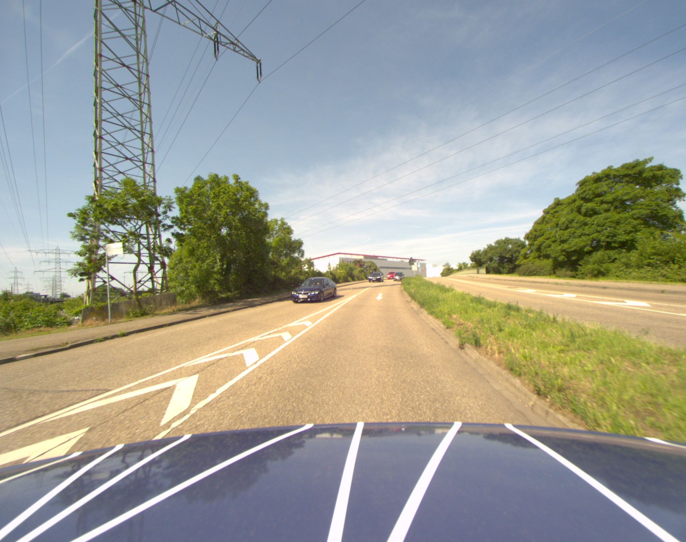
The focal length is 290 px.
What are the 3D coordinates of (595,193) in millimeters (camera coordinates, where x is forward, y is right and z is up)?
(24573, 22629, 6933)

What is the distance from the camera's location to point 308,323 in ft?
35.0

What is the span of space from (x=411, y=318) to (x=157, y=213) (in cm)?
1301

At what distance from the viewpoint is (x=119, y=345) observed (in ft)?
28.8

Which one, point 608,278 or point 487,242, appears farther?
point 487,242

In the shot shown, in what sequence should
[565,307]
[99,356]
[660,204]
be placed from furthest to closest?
[660,204] > [565,307] > [99,356]

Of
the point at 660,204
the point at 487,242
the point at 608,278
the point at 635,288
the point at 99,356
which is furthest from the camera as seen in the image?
the point at 487,242

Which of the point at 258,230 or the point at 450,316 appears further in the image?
the point at 258,230

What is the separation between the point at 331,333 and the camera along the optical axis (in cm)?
854

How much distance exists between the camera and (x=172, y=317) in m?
13.9

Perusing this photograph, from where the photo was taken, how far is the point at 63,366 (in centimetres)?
692

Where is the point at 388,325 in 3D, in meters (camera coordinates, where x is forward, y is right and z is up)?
(9.19, 1.48, -1.76)

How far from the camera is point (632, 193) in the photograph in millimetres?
21917

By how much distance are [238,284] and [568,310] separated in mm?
18708

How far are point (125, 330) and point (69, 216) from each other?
636cm

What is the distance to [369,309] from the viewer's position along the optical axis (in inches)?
523

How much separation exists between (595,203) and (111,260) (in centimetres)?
3481

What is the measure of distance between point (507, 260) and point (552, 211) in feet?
47.6

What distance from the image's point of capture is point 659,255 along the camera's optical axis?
1624 cm

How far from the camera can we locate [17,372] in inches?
263

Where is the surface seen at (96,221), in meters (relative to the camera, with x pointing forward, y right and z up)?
(13.23, -10.61, 2.09)

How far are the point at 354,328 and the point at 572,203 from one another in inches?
1133

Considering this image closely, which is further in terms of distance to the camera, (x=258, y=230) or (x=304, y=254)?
(x=304, y=254)
